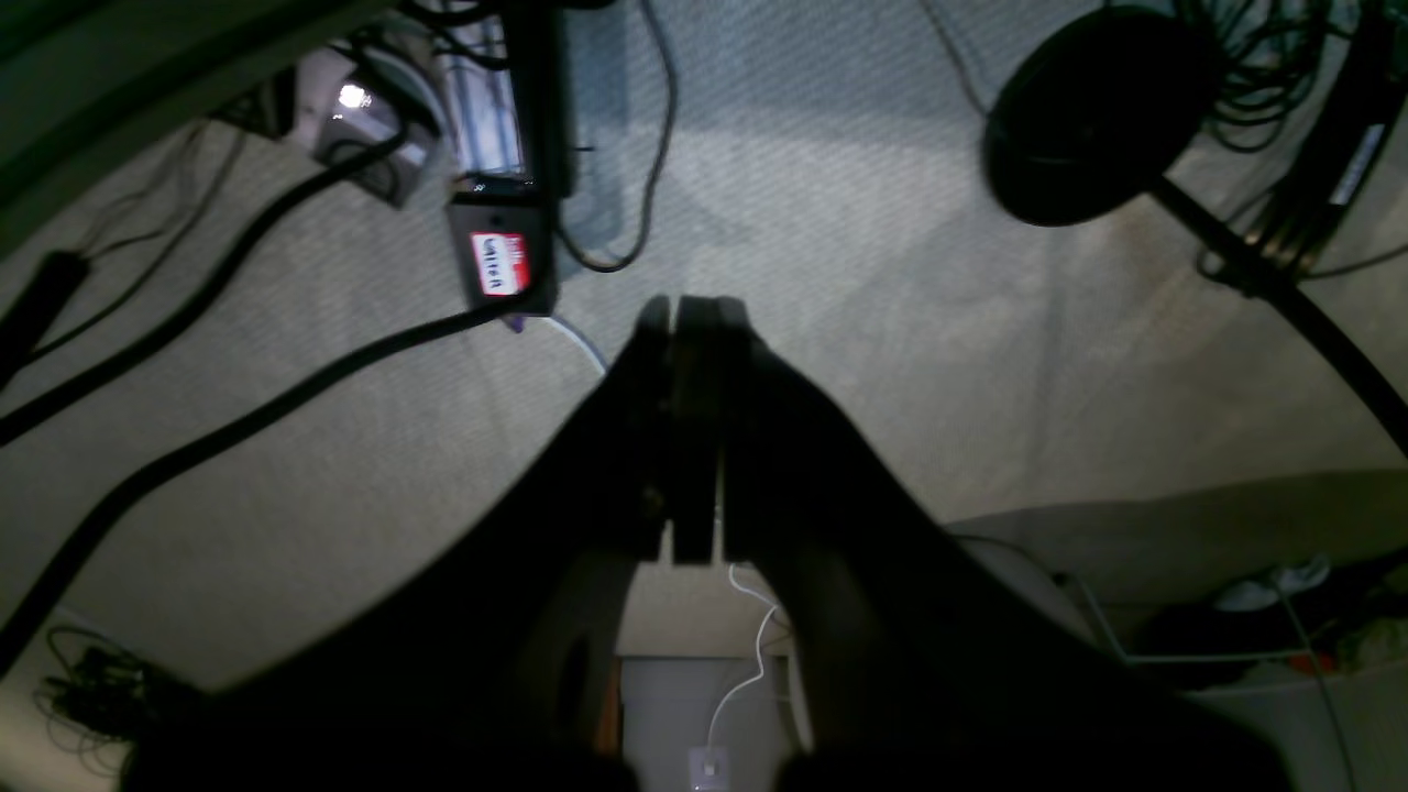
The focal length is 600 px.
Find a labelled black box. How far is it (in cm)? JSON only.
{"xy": [501, 264], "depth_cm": 60.0}
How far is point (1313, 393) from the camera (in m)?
0.891
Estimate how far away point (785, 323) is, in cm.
73.0
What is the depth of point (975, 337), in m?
0.765
